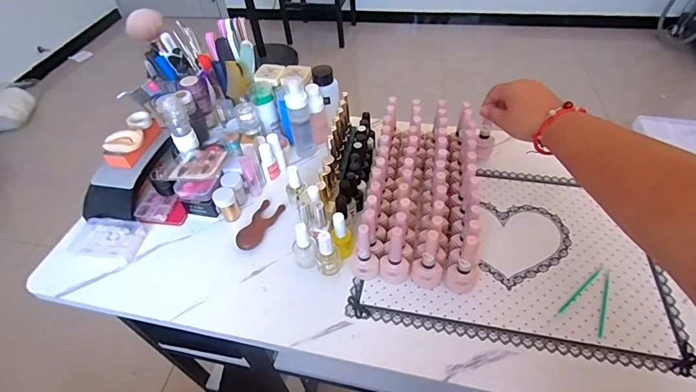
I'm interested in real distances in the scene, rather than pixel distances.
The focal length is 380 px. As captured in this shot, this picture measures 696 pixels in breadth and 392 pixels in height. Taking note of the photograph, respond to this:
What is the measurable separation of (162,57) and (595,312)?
74.7 cm

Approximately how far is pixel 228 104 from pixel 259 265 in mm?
301

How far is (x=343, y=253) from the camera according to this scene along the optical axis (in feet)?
1.664

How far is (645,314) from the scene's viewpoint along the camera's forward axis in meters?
0.447

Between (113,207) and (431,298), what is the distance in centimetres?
47.8

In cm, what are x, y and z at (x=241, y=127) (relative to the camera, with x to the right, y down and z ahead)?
(-17.7, -11.3, 63.0)

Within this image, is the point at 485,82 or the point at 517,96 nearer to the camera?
the point at 517,96

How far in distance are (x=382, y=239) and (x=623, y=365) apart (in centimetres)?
29.4

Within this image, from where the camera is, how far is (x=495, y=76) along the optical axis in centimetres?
203.8

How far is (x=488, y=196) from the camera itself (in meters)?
0.576

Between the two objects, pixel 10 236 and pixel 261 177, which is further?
pixel 10 236

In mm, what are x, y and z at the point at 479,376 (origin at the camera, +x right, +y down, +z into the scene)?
(143, 196, 412)

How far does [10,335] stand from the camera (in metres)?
1.284

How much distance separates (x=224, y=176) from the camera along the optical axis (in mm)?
571

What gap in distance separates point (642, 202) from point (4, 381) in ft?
5.474

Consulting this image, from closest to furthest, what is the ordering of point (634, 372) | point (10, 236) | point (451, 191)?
point (634, 372), point (451, 191), point (10, 236)

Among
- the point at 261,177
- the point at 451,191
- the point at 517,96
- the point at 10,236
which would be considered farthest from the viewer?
the point at 10,236

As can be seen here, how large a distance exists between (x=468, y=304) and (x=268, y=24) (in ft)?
7.580

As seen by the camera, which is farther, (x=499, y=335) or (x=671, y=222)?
(x=499, y=335)

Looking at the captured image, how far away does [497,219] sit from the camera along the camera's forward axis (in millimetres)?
545

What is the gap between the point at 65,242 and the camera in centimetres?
55.7

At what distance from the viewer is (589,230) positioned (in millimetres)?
526

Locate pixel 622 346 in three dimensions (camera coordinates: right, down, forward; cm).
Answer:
(30.5, 16.7, 42.2)
